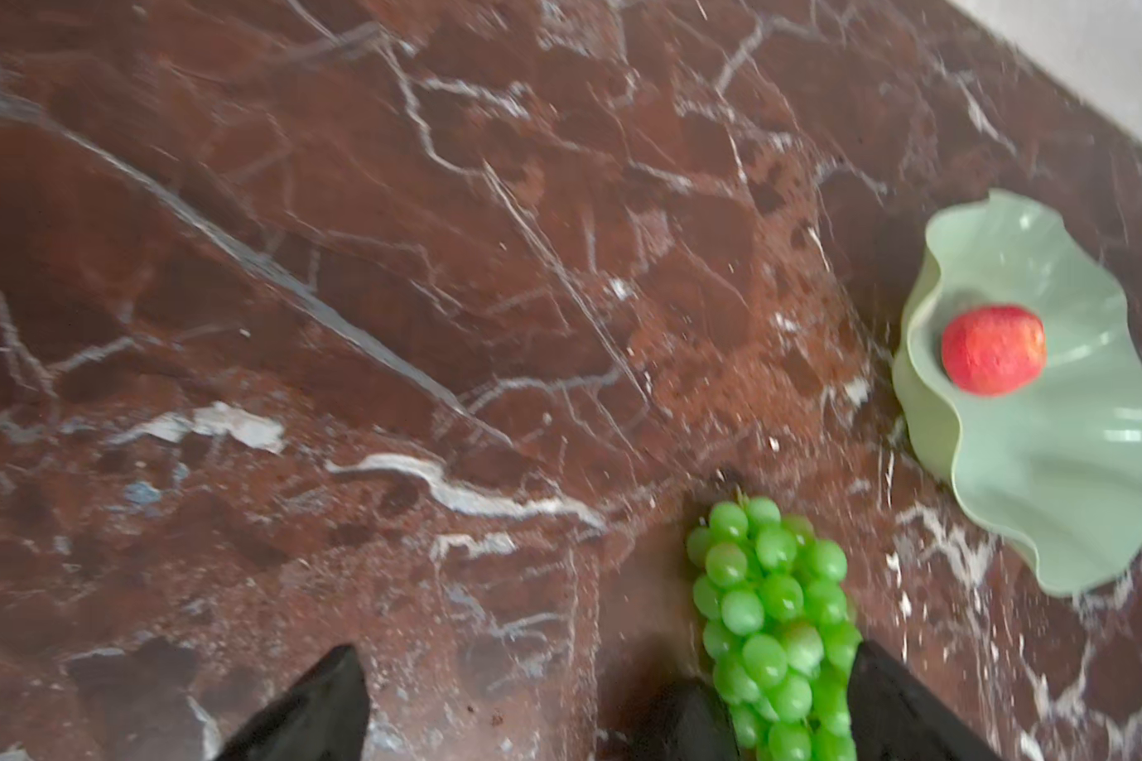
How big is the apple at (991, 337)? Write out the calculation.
Real size ≈ 5.6 cm
Edge pixels: (988, 306), (999, 395)
Size in pixels = √((999 − 988)² + (395 − 306)²) = 90 px
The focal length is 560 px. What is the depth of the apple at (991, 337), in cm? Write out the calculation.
Depth = focal length × real size / size in pixels = 560 × 5.6 / 90 = 34.8 cm
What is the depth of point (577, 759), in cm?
24.7
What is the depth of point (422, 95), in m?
0.28
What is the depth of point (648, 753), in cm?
23.0
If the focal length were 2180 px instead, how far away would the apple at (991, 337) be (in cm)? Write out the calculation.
Depth = focal length × real size / size in pixels = 2180 × 5.6 / 90 = 135.6 cm
